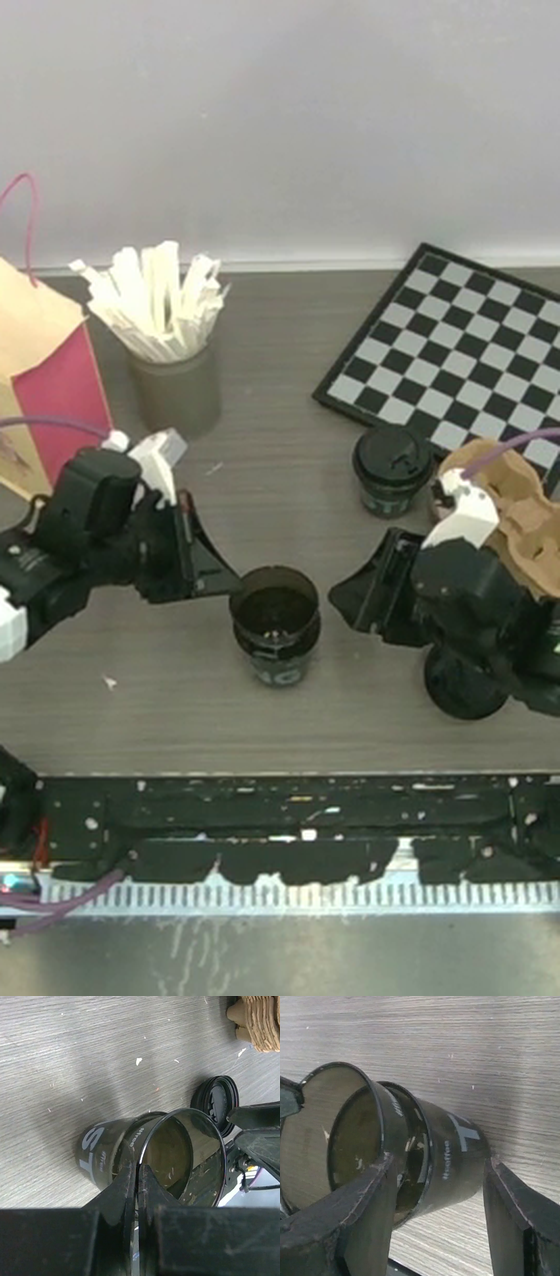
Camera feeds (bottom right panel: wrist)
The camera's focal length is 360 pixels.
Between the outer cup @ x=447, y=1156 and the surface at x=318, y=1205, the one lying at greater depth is the outer cup @ x=447, y=1156.
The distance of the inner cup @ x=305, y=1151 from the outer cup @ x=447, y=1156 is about 3.3 inches.
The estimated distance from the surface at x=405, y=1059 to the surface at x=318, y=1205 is 9.7 inches.
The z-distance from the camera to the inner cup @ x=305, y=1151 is 8.6 inches.
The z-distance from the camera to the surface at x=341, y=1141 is 8.6 inches.
